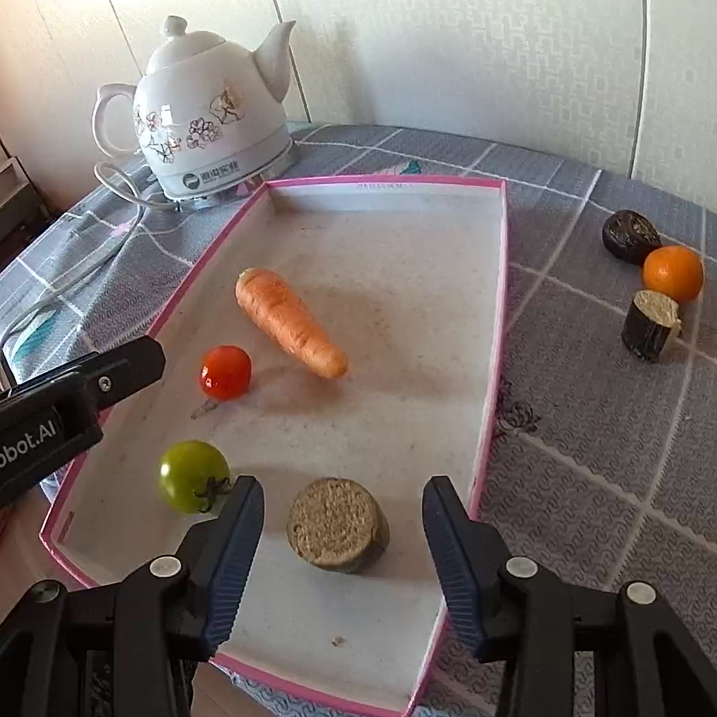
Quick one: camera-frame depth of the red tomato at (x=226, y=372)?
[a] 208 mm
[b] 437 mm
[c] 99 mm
a
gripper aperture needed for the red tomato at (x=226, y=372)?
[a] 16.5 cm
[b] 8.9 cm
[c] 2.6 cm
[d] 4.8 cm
c
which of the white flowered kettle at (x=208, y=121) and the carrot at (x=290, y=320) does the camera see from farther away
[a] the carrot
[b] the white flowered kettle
b
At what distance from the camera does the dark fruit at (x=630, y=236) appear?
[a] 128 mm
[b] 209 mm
b
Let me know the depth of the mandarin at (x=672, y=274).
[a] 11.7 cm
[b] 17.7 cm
b
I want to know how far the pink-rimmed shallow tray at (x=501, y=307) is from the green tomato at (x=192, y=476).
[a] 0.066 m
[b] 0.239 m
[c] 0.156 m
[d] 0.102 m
c
